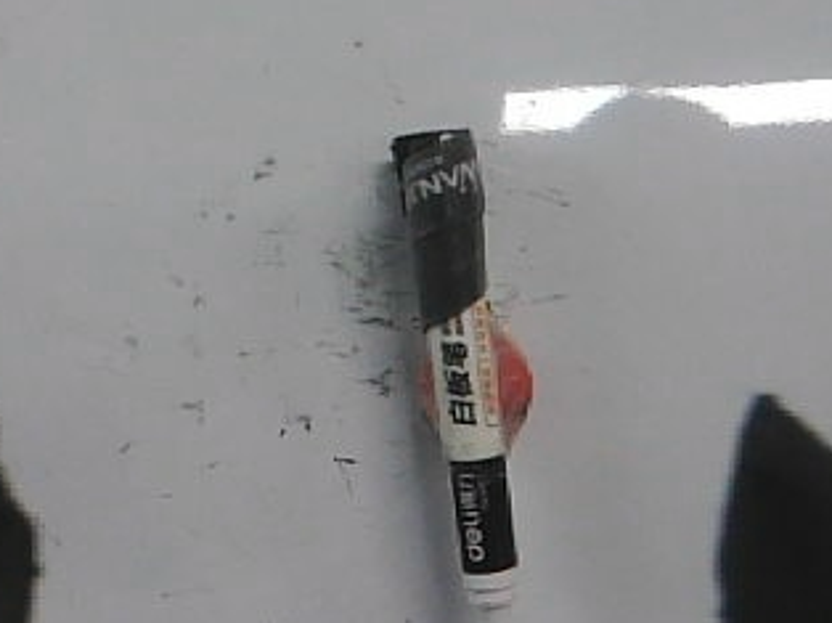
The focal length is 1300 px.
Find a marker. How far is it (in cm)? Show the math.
Location: (441, 184)
Opposite edges: (434, 415), (502, 404)
Size in the image = √((502 − 434)² + (415 − 404)²) = 69 px
Real size ≈ 1.7 cm
Depth = focal length × real size ÷ size in the image = 1300 × 1.7 ÷ 69 = 32.0 cm
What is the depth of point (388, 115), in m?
0.345
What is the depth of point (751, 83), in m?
0.342
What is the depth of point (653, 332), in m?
0.345
